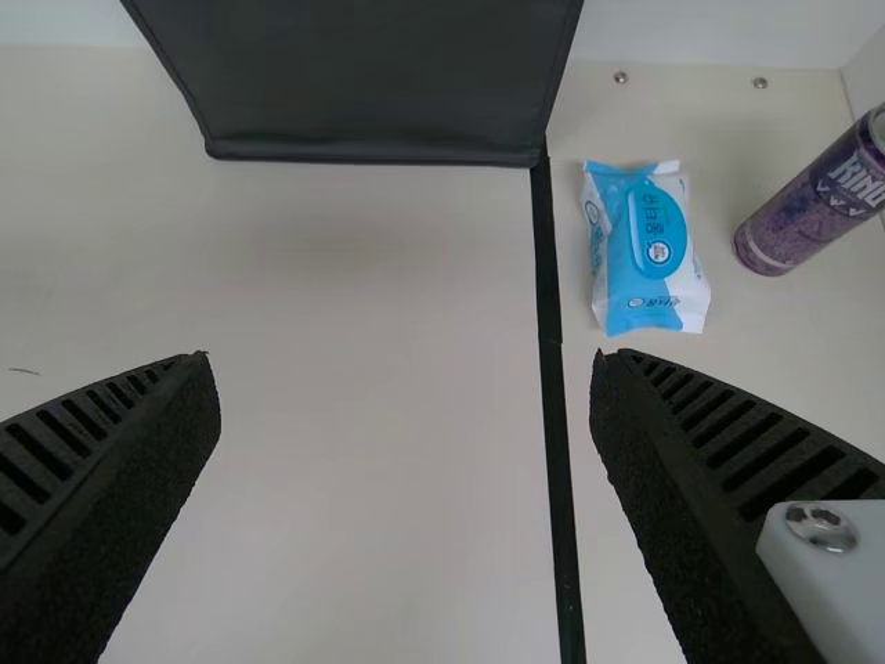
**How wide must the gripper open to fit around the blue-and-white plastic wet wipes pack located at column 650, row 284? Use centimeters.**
about 7.6 centimeters

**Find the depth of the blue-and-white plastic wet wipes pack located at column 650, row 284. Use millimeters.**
about 407 millimeters

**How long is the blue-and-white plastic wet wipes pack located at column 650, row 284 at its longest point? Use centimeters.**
about 12.8 centimeters

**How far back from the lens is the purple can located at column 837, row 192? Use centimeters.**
about 36.3 centimeters

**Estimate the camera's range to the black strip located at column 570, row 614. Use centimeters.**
about 37.8 centimeters

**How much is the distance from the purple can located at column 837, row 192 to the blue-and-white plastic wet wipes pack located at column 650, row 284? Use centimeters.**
about 13.3 centimeters

